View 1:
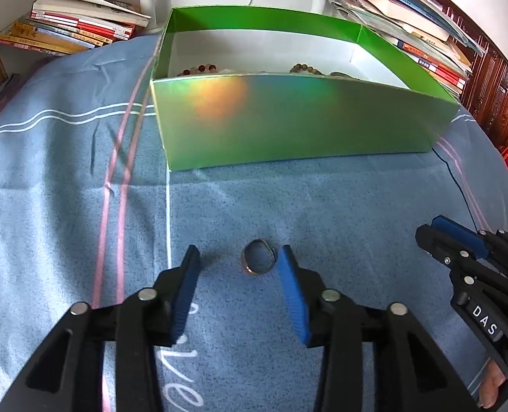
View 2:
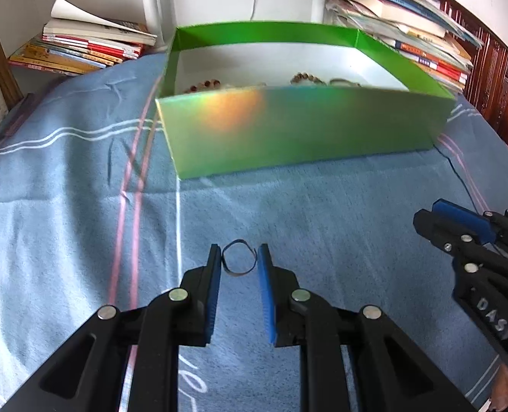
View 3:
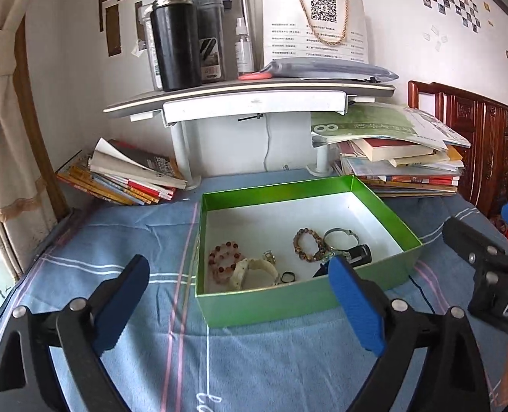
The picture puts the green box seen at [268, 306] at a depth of 23.3 cm.
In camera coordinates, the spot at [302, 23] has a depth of 34.6 cm.
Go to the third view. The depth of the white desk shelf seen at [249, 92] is 27.1 cm.
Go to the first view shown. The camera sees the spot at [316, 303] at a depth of 7.8 cm.
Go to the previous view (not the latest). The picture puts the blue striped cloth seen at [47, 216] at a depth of 15.0 cm.
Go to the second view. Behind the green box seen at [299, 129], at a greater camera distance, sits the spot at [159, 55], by 16.2 cm.
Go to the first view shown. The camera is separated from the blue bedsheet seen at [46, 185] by 13.3 cm.
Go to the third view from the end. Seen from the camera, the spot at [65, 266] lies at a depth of 10.9 cm.
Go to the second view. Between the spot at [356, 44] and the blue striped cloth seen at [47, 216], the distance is 45.7 cm.
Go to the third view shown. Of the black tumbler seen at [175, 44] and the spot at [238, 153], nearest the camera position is the black tumbler seen at [175, 44].
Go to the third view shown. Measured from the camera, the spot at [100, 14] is 35.0 cm away.
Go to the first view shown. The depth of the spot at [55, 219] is 12.2 cm.
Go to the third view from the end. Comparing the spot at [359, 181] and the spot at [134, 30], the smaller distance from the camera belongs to the spot at [359, 181].
